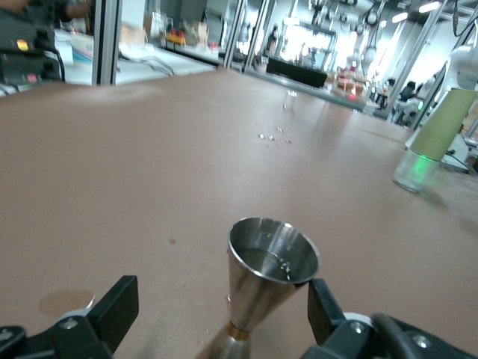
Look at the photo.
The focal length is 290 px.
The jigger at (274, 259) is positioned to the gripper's right.
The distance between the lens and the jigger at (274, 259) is 17.4 centimetres.
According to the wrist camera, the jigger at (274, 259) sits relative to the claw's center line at 1.5 centimetres up.
